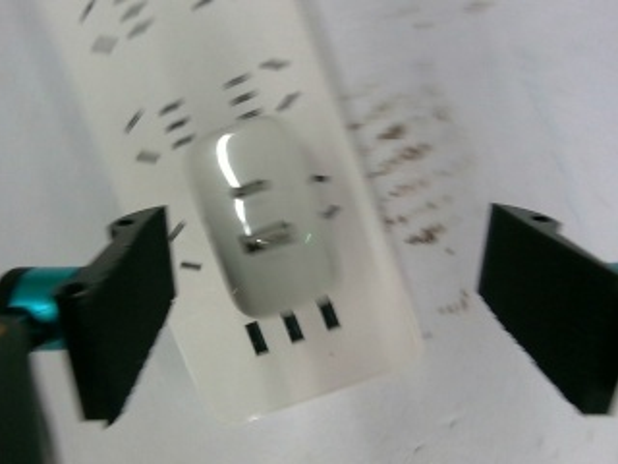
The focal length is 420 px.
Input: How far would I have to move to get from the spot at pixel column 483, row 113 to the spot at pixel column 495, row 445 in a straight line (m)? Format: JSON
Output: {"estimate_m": 0.145}
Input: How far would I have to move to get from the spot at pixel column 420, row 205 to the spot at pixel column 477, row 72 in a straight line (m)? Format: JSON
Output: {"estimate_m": 0.059}
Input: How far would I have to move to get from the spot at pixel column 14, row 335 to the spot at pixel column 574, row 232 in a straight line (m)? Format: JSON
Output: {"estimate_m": 0.198}
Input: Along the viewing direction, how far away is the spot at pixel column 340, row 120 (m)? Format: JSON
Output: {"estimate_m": 0.148}
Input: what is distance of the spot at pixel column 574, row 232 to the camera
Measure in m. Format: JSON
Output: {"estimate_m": 0.182}
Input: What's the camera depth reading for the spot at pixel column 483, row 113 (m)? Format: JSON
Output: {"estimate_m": 0.177}
